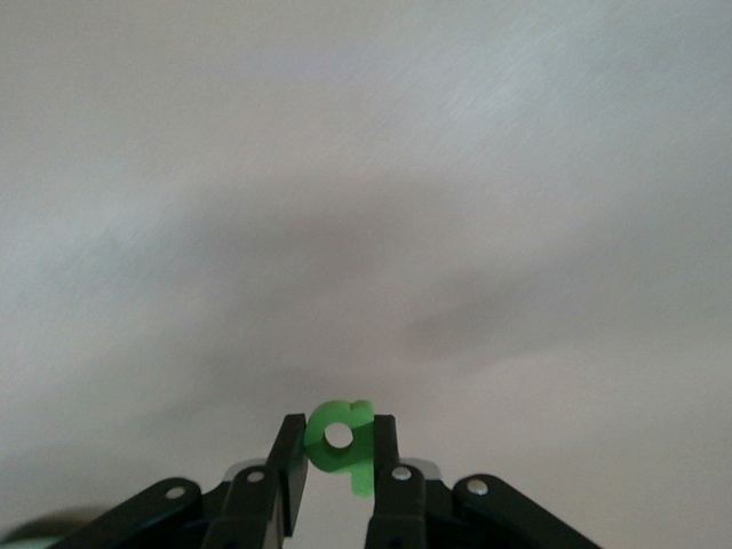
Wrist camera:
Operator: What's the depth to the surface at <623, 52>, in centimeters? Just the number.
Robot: 19
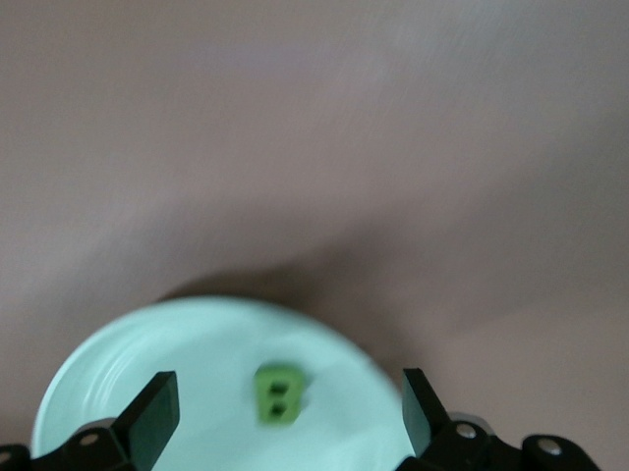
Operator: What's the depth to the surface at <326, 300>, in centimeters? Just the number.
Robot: 20
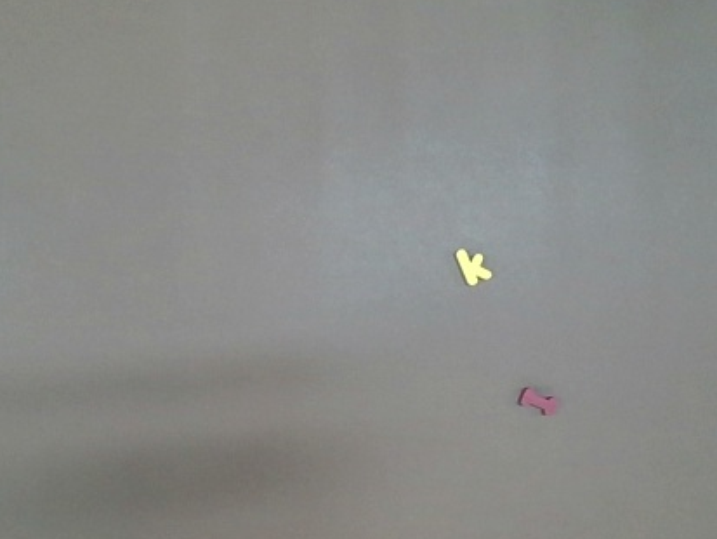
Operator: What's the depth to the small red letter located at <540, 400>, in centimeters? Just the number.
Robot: 61
